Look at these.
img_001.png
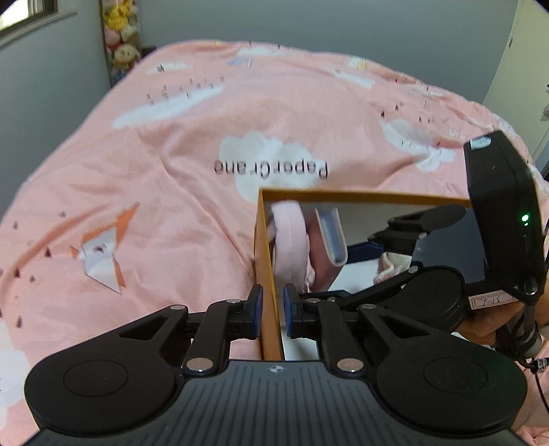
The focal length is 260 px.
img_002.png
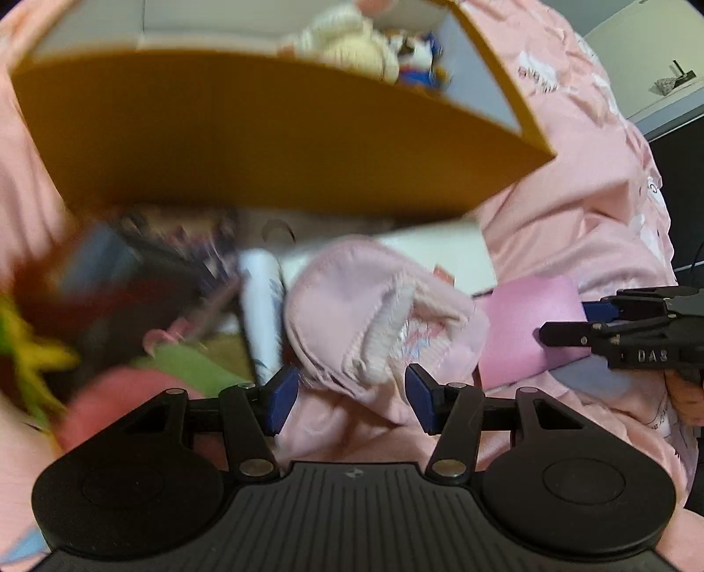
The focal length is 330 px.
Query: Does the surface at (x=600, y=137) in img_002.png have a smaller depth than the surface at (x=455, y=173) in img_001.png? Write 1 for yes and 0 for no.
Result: 1
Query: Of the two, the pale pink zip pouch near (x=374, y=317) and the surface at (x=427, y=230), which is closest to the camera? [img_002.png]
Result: pale pink zip pouch near (x=374, y=317)
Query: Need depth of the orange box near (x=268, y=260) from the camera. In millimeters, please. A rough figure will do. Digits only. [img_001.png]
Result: 187
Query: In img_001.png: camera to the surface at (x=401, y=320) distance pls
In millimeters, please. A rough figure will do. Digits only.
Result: 79
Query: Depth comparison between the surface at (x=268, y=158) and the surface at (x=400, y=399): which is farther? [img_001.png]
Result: surface at (x=268, y=158)
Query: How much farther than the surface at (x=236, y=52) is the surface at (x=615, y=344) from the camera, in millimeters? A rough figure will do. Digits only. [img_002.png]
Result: 74
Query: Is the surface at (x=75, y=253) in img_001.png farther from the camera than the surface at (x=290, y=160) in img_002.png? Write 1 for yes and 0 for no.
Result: 1
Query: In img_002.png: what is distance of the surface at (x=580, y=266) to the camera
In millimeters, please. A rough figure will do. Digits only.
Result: 247
